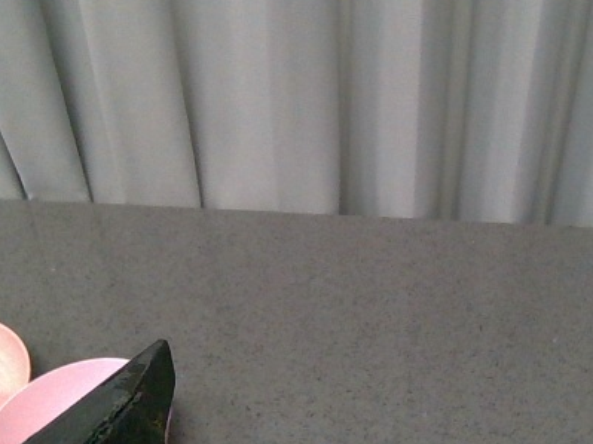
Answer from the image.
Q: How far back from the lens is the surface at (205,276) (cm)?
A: I'd estimate 63.4 centimetres.
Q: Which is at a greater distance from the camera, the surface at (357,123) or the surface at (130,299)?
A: The surface at (357,123) is deeper.
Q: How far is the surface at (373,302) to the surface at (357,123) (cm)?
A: Roughly 23.5 centimetres.
